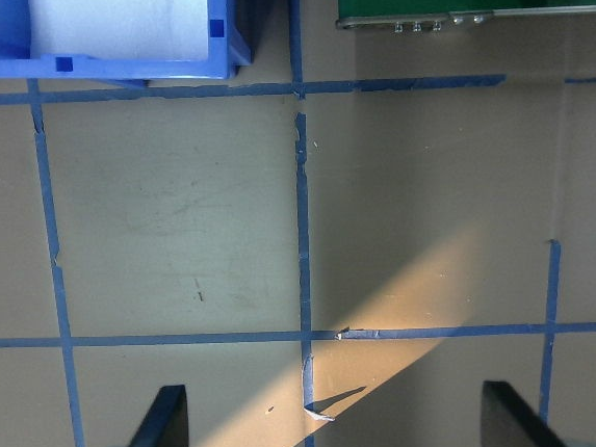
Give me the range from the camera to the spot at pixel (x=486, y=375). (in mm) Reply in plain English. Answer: The estimated depth of the spot at pixel (x=486, y=375) from the camera is 491 millimeters.
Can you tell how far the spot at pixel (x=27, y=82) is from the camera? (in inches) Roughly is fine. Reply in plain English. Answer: The spot at pixel (x=27, y=82) is at a depth of 17 inches.
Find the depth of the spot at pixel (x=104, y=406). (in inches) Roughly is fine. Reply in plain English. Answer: From the lens, the spot at pixel (x=104, y=406) is about 20 inches away.
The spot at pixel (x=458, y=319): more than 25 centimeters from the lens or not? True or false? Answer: True
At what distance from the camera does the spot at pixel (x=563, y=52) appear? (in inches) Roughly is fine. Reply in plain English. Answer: The camera sees the spot at pixel (x=563, y=52) at a depth of 17 inches.
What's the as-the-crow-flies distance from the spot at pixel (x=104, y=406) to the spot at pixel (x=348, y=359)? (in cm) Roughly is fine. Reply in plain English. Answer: The spot at pixel (x=104, y=406) and the spot at pixel (x=348, y=359) sit about 26 centimeters from each other.
